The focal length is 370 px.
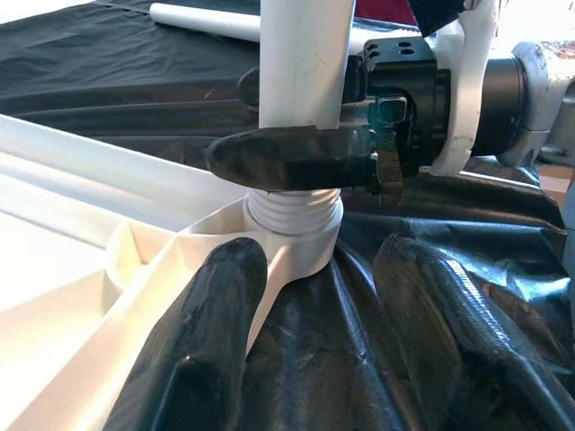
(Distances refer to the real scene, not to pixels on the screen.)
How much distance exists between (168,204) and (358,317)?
4.61 inches

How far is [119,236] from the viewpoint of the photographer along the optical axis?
6.31 inches

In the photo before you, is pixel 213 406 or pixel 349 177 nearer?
pixel 213 406

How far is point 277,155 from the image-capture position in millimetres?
135

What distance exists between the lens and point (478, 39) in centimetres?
12.5

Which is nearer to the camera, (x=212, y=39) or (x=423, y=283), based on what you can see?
(x=423, y=283)

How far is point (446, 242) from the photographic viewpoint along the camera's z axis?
21.6 centimetres

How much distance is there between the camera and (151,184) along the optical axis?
20.0 cm

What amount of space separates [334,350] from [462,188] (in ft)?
0.488

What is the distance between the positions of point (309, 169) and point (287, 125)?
0.074ft

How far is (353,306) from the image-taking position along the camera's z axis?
172 mm

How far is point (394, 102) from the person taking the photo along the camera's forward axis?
0.454 feet

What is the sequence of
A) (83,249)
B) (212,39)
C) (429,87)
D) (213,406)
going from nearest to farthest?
(213,406)
(429,87)
(83,249)
(212,39)

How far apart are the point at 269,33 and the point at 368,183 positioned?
0.067 m

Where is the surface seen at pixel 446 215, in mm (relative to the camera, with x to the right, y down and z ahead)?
(99, -1, 234)

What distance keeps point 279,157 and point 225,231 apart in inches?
2.22

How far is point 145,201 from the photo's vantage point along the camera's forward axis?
0.668ft

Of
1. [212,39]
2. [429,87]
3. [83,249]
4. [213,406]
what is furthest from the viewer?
[212,39]

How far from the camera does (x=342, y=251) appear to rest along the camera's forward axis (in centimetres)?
19.8

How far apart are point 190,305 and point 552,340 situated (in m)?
0.177

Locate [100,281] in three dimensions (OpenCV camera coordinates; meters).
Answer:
(-0.077, 0.026, 0.144)

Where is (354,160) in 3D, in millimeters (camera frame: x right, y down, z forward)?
(23, -21, 134)

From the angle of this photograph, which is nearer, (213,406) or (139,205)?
(213,406)
